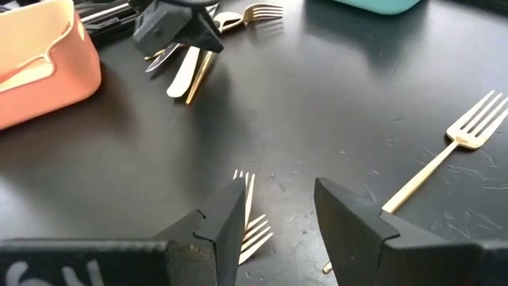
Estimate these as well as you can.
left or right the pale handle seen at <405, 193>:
Right.
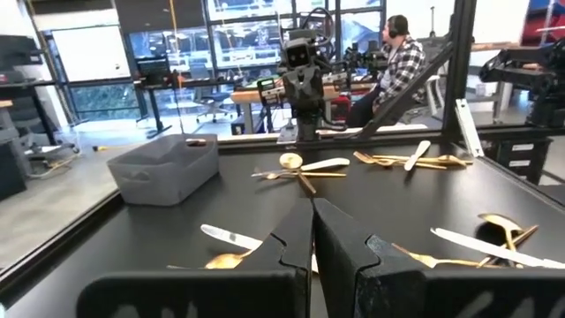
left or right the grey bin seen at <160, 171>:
Left.
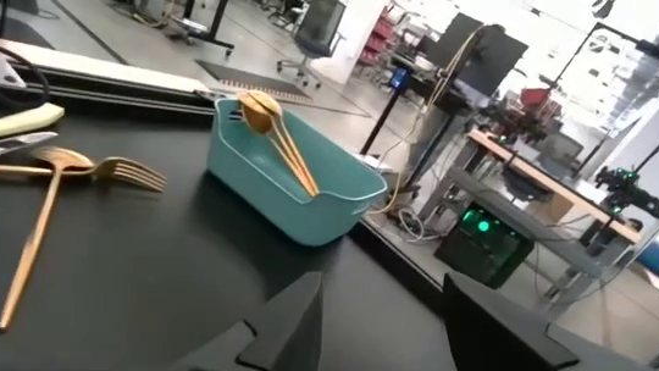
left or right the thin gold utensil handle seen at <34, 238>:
Left.
